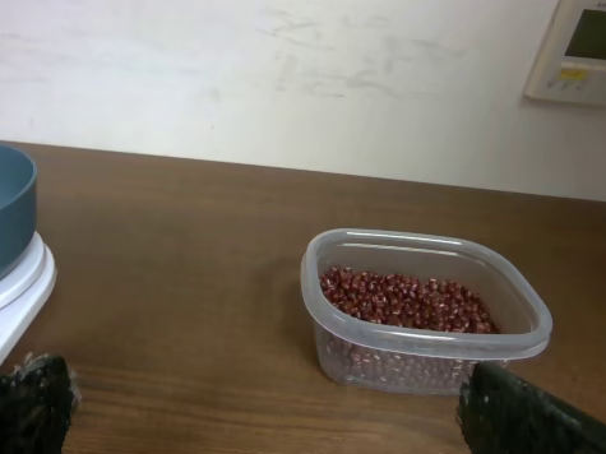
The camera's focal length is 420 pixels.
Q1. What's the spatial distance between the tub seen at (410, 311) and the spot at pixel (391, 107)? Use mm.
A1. The distance is about 358 millimetres.

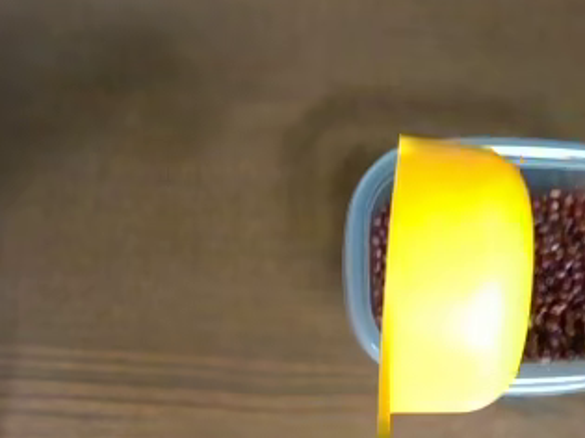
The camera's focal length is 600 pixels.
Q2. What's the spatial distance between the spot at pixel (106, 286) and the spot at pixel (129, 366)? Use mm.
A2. The distance is about 47 millimetres.

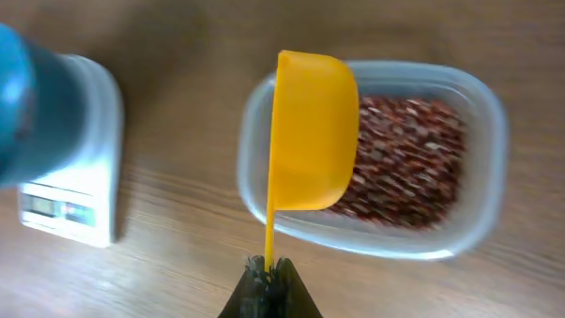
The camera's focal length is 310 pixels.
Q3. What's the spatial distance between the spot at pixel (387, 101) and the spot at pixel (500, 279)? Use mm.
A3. The distance is about 157 millimetres.

